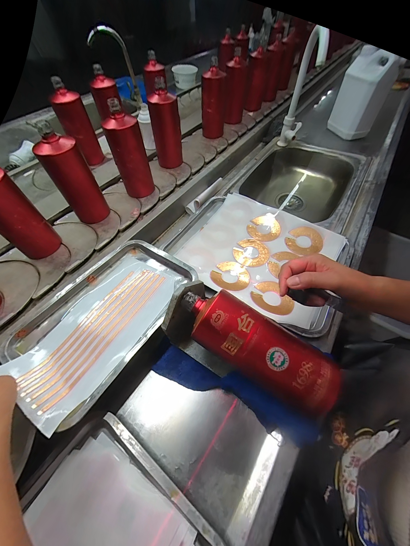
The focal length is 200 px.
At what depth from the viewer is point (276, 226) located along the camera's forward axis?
522 millimetres

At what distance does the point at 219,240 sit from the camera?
0.517 meters

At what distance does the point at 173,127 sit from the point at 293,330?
63.2 centimetres

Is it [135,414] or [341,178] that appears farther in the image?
[341,178]

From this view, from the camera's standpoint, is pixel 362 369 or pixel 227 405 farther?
pixel 362 369

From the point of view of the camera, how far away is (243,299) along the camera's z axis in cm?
39.4

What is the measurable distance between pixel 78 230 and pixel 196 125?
649 mm

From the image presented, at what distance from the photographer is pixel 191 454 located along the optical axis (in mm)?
286

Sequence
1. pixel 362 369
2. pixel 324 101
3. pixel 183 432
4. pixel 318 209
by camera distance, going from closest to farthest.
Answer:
pixel 183 432 → pixel 362 369 → pixel 318 209 → pixel 324 101

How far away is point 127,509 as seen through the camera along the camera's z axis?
9.87 inches

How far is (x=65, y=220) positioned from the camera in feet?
1.777

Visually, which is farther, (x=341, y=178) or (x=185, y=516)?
(x=341, y=178)

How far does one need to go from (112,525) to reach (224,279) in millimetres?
379

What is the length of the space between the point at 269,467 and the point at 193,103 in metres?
1.311

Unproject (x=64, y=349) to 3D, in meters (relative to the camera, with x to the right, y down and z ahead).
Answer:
(-0.227, 0.124, 0.329)

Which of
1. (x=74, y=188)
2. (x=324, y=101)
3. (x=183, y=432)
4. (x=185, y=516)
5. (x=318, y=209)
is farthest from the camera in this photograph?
(x=324, y=101)

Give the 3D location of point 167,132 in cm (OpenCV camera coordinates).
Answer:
(-11.3, -41.8, 60.6)

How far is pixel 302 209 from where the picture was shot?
0.683 metres

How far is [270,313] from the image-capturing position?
1.211 ft

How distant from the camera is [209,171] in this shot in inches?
24.95

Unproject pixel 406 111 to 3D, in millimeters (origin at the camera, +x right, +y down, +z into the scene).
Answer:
(812, -650, 820)

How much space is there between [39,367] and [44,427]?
0.091 meters

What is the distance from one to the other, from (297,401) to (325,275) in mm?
157
